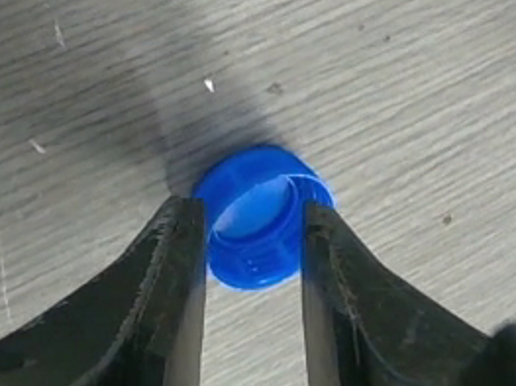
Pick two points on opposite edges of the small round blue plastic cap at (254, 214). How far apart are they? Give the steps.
True size ≈ 3.2 cm
Edge pixels: (220, 280), (288, 152)
Size in the image = sqrt((288 - 220)^2 + (280 - 152)^2) = 145 px
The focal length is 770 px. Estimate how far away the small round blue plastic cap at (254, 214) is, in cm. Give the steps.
Distance = focal length * true size / size in the image = 770 * 3.2 / 145 = 17.0 cm
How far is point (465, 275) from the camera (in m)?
0.224
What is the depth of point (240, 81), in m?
0.155
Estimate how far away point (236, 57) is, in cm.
15.1
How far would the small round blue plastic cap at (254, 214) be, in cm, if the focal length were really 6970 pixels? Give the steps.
Distance = focal length * true size / size in the image = 6970 * 3.2 / 145 = 153.8 cm
